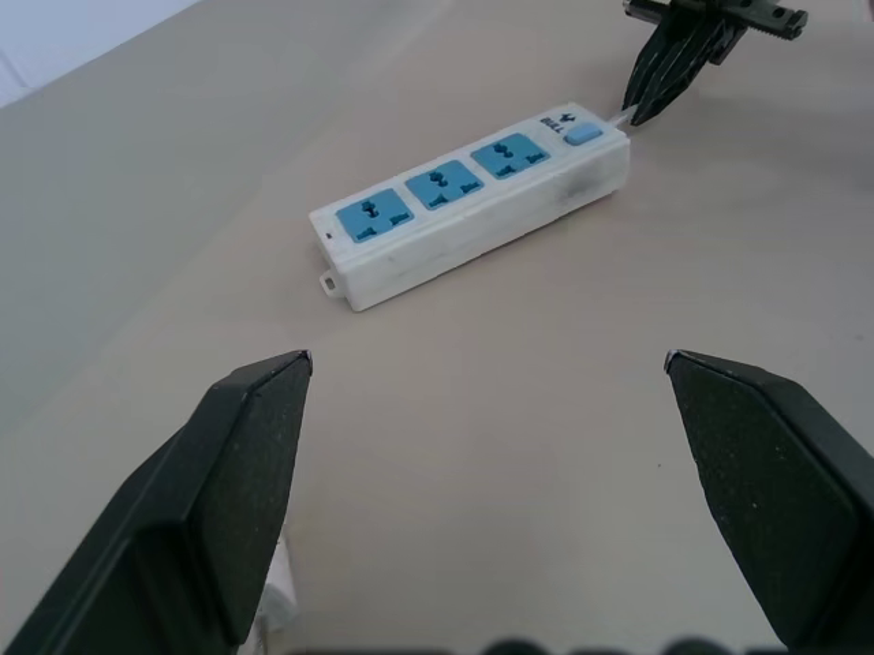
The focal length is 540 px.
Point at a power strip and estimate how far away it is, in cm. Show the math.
Location: (426, 221)
Opposite edges: (329, 264), (626, 136)
Apparent span = √((626 − 329)² + (264 − 136)²) = 323 px
Real span ≈ 17.2 cm
Distance = focal length × real span ÷ apparent span = 540 × 17.2 ÷ 323 = 28.8 cm
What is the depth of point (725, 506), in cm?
8.3
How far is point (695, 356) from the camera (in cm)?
9.3
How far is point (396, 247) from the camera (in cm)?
26.2
